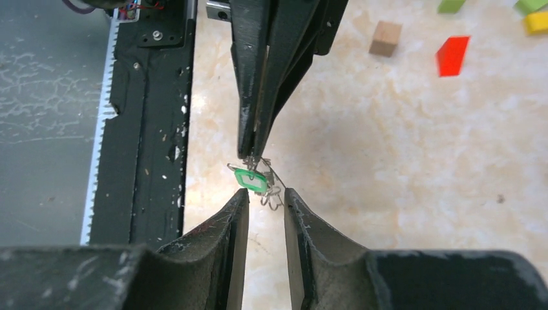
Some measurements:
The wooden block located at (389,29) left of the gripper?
nope
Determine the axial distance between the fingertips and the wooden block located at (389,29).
The wooden block located at (389,29) lies ahead of the gripper tips, along the gripper axis, by 270 mm.
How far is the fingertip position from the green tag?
The distance from the fingertips to the green tag is 18 mm.
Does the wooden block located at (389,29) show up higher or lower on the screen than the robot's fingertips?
In the picture, the wooden block located at (389,29) appears higher than the robot's fingertips.
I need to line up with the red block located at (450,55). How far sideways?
The left/right displacement of the red block located at (450,55) relative to the tool tip is 225 mm to the right.
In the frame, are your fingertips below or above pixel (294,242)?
The fingertips appear above pixel (294,242) in the frame.
